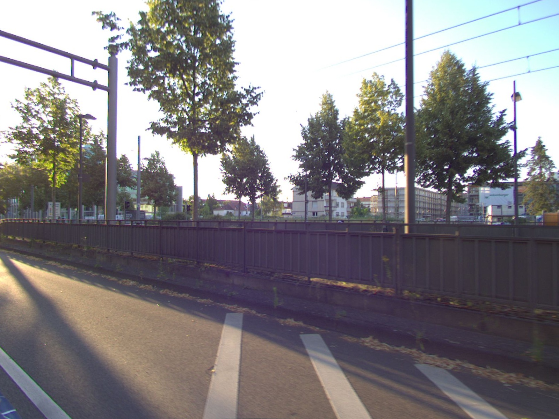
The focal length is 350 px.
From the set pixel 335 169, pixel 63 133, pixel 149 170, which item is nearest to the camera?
pixel 63 133

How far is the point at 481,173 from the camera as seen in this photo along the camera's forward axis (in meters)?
25.0

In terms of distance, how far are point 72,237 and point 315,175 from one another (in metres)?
21.7

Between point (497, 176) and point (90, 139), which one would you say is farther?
point (497, 176)

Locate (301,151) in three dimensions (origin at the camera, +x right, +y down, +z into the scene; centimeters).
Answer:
(179, -472, 2941)

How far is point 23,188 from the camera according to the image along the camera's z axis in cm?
5308

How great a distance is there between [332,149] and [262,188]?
34.8 feet

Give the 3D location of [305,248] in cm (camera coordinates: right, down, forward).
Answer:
(41, 61, 566)

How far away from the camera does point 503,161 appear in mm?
24563

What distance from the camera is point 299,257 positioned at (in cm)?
571

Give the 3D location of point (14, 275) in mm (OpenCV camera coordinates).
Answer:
(-6865, 1666, 8606)

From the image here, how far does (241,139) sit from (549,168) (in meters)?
93.9

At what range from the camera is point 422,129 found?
15523 millimetres

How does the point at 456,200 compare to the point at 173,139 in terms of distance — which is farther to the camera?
the point at 456,200

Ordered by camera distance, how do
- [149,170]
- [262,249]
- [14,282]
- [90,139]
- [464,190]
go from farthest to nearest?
[149,170]
[464,190]
[90,139]
[14,282]
[262,249]

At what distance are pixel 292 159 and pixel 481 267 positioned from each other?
2635 centimetres

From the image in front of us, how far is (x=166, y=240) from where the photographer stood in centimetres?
809

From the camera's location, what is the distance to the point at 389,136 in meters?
15.7

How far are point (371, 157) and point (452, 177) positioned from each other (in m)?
12.7

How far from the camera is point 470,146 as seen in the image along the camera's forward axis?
23.9 m

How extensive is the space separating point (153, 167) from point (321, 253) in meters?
48.9

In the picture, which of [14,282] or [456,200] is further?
[456,200]

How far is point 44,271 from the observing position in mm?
9405
